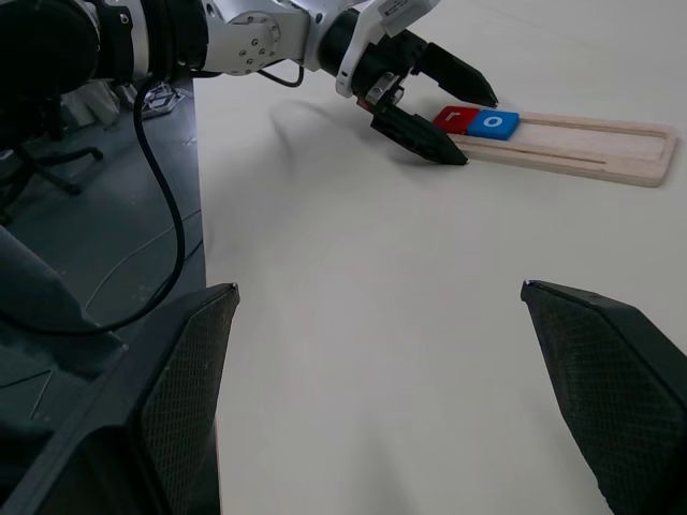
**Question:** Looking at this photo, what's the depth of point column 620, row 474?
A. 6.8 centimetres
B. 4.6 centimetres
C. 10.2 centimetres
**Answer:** A

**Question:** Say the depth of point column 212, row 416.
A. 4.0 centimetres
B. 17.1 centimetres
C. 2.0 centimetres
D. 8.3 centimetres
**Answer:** D

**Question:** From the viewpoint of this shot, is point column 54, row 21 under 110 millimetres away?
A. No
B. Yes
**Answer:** A

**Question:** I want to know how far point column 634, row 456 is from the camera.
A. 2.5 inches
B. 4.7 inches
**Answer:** A

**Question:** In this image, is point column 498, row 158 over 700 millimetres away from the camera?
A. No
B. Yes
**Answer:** A

